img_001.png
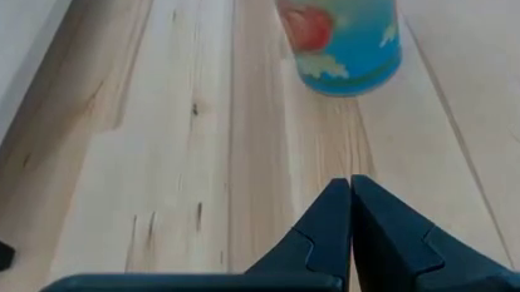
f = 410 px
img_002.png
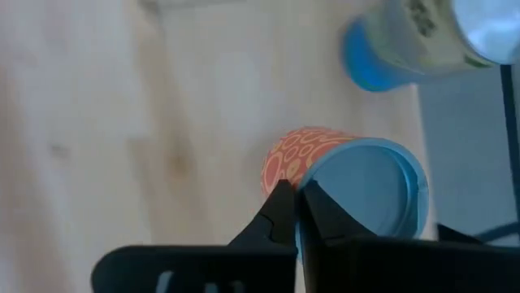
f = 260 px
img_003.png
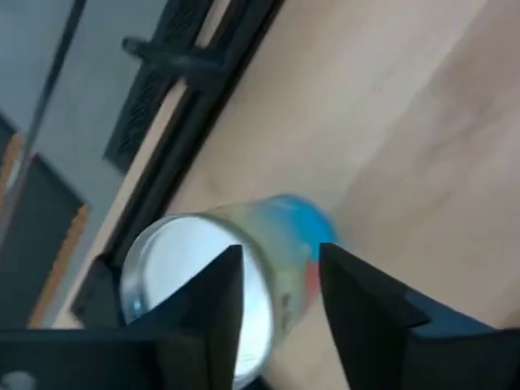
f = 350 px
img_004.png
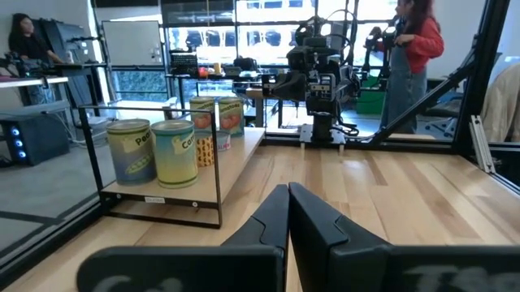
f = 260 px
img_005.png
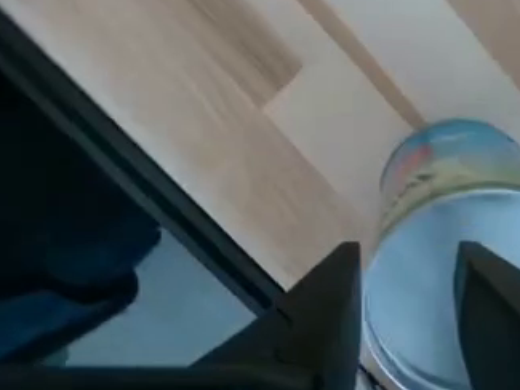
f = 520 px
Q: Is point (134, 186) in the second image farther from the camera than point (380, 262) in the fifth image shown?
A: yes
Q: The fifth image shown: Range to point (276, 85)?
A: roughly 21.8 cm
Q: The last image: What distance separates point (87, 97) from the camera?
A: roughly 24.1 cm
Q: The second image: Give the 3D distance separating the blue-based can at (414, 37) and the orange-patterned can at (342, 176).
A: roughly 9.4 cm
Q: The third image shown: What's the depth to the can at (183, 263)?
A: roughly 14.9 cm
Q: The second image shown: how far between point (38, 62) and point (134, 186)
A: roughly 12.0 cm
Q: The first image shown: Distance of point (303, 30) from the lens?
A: roughly 21.6 cm
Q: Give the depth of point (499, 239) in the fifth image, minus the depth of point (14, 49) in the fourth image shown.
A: -314.9 cm
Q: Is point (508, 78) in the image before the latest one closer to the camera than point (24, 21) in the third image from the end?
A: no
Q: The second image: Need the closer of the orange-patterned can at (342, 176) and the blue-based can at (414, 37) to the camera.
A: the orange-patterned can
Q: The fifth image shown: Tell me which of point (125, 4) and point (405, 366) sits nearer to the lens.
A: point (405, 366)
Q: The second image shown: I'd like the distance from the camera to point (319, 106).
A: roughly 20.8 cm
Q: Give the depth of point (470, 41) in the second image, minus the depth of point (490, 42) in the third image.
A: -5.2 cm
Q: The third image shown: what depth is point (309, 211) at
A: roughly 20.2 cm
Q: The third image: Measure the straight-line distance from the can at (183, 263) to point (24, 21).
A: roughly 180.4 cm
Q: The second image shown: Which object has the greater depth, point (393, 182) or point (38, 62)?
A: point (38, 62)
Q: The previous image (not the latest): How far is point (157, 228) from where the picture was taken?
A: roughly 40.5 cm
